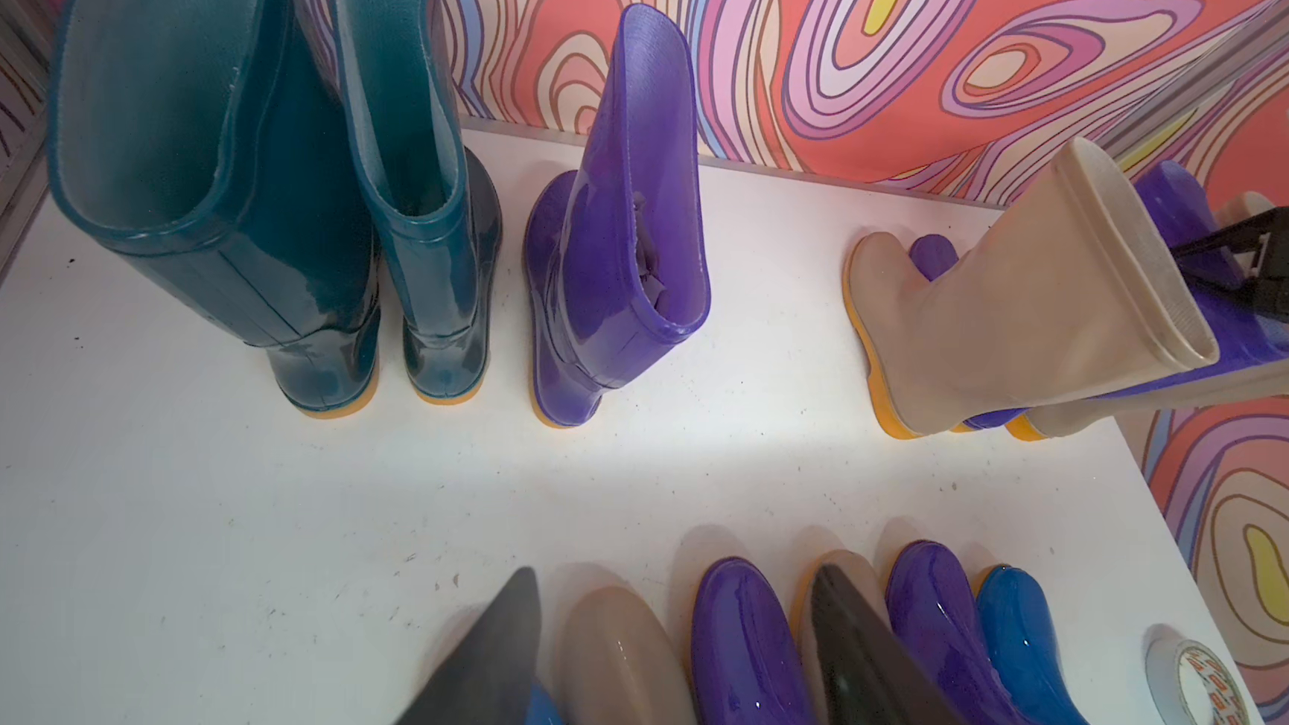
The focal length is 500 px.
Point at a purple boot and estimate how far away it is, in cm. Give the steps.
Pixel: (750, 688)
Endpoints: (694, 689), (797, 657)
Span in the image = √((797 - 694)² + (689 - 657)²) = 108 px
Actual span ≈ 7.7 cm
Depth = focal length × actual span / span in the image = 500 × 7.7 / 108 = 35.6 cm
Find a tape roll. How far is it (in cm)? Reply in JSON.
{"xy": [1202, 706], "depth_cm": 49.2}
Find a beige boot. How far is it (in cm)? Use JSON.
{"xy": [1062, 313], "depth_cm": 36.1}
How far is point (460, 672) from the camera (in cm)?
6.8
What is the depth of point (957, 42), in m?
0.57
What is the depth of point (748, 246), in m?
0.59
